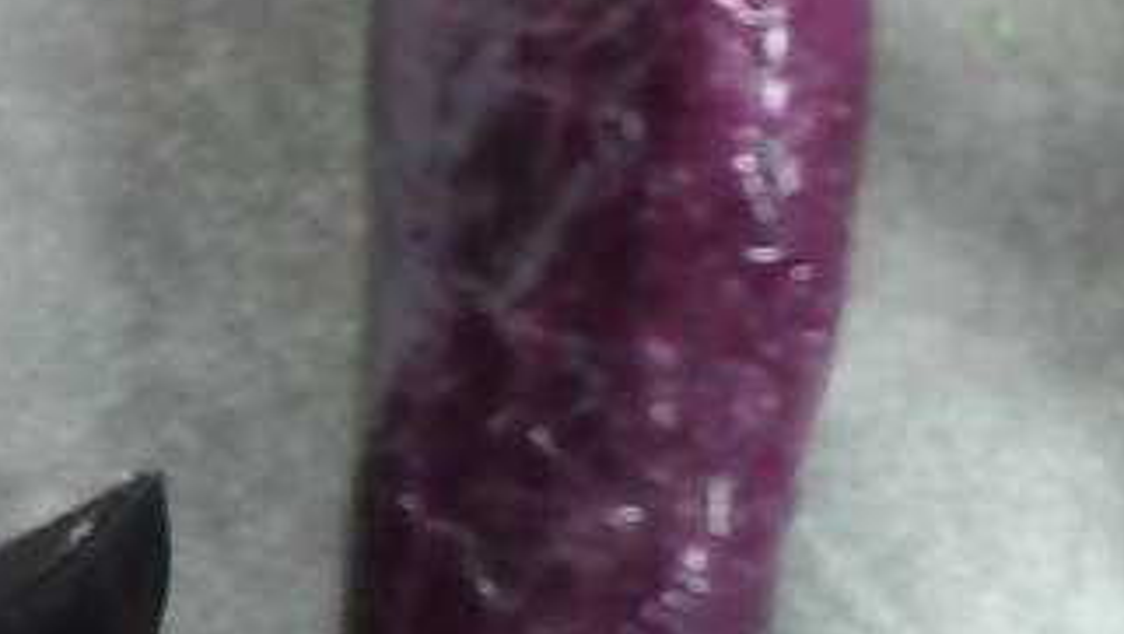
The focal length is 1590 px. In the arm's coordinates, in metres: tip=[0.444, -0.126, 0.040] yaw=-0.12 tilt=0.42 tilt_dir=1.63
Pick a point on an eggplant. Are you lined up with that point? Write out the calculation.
Eggplant: at (597, 411)
Spot straight below the gripper: (708, 519)
Error right in the picture ≈ -0.007 m
Error up in the picture ≈ 0.010 m
Picture right, in the arm's axes = (cos(yaw), sin(yaw)) = (cos(-0.12), sin(-0.12)) = (0.993, -0.120)
Picture up, in the arm's axes = (-sin(yaw), cos(yaw)) = (0.120, 0.993)
Move = error right · picture right + error up · picture up = -0.007 · (0.993, -0.120) + 0.010 · (0.120, 0.993) = (-0.006, 0.011) m
Goal = tip + move = (0.444, -0.126) + (-0.006, 0.011) = (0.438, -0.115) m
Length of the move = √((-0.006)² + 0.011²) = 0.013 m
Lined up (within 0.02 m)? 0.013 < 0.02, so yes
